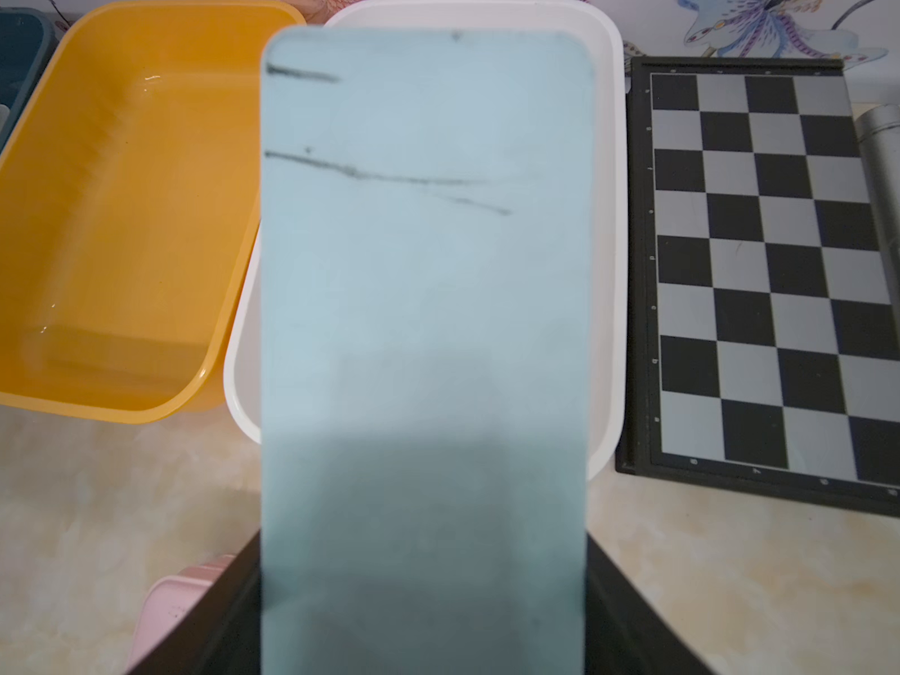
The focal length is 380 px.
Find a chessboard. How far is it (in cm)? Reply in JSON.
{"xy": [770, 401], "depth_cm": 24.1}
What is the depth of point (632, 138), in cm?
30.5
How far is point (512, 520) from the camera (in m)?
0.066
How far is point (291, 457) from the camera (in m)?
0.067
